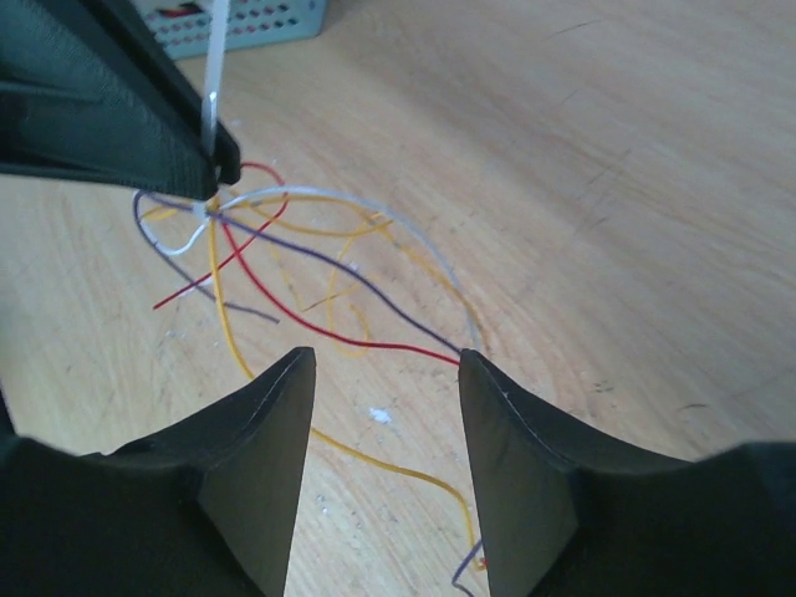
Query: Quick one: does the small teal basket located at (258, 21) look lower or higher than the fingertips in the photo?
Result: Higher.
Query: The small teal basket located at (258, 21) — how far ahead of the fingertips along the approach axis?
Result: 38.6 centimeters.
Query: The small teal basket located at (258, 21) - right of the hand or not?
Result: No.
